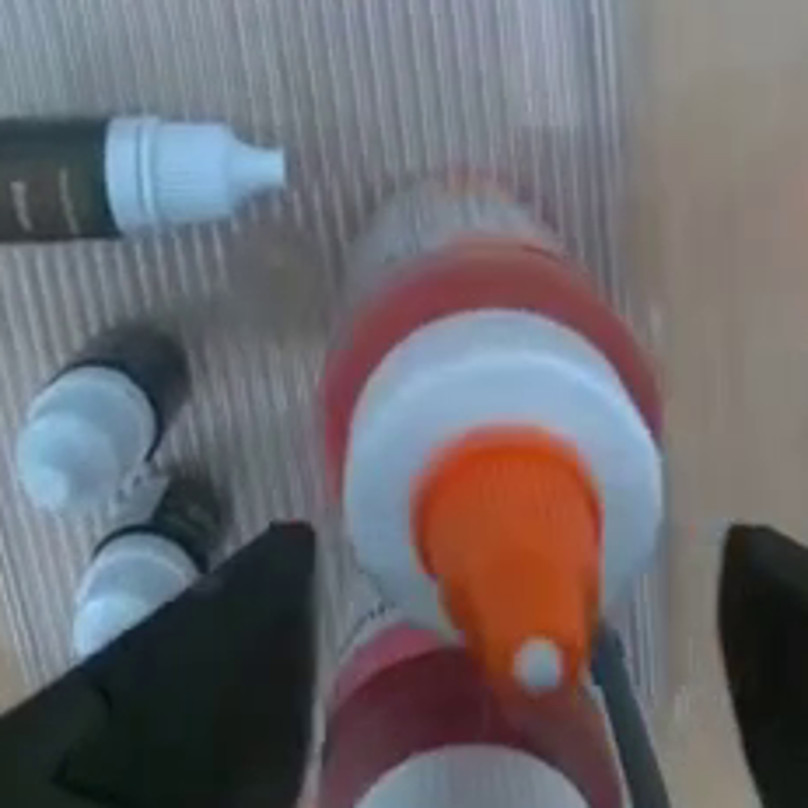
Looking at the white cap located at (187, 173), how wide is it, in metres? 0.014
Please, the length of the white cap located at (187, 173), in metres? 0.026
Camera distance of the white cap located at (187, 173), in metres? 0.165
